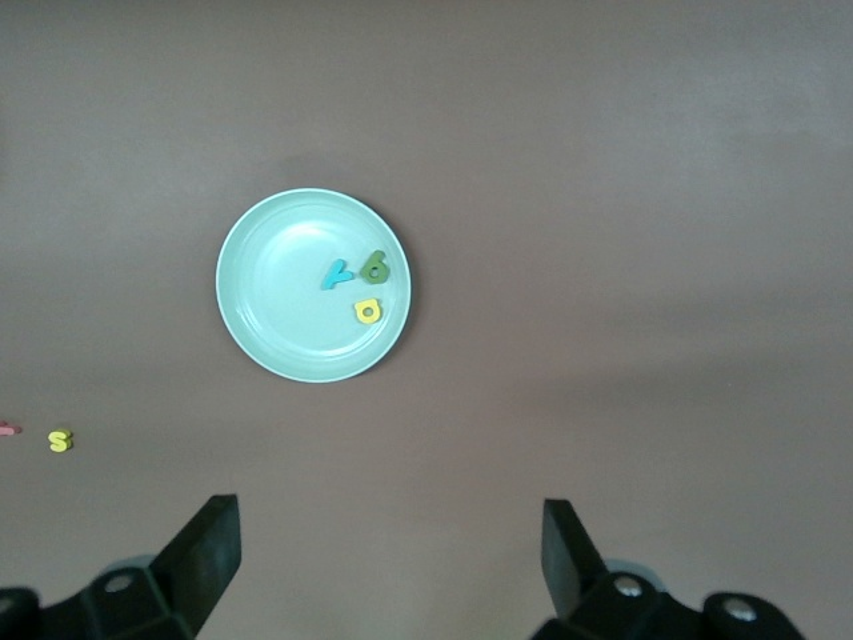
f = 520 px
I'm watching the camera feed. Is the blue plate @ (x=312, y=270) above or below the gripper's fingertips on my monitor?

above

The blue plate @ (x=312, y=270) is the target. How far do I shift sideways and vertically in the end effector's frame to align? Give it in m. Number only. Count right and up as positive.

[-0.107, 0.070]

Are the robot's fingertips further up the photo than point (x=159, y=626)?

yes

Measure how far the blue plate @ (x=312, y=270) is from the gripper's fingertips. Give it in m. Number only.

0.404

